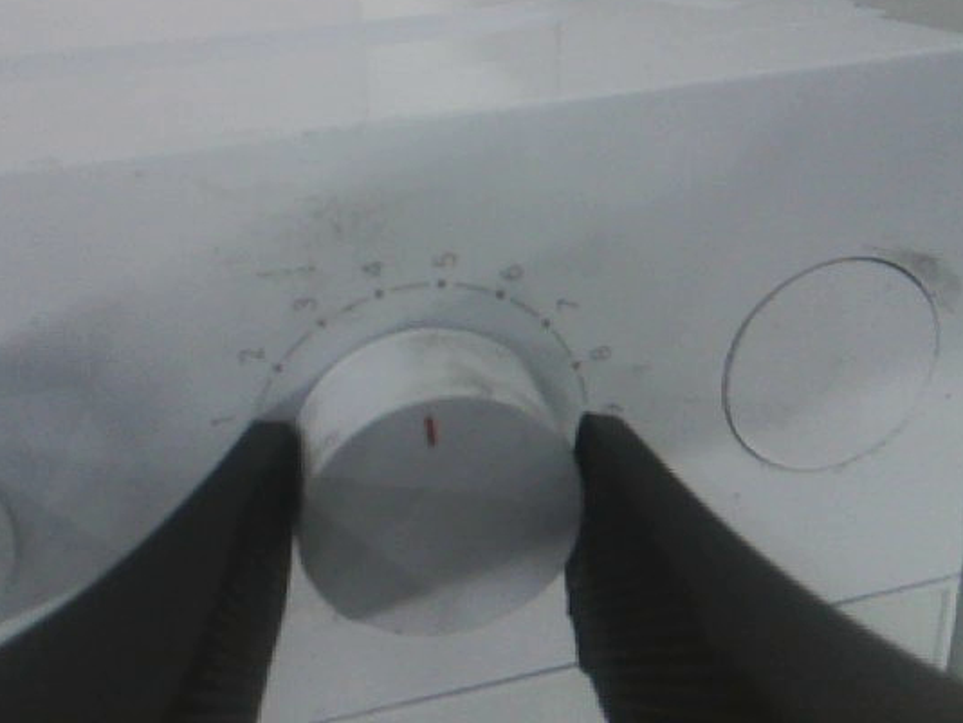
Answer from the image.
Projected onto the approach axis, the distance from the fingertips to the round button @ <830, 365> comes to 1.9 centimeters.
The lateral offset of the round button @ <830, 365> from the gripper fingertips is 6.1 centimeters to the right.
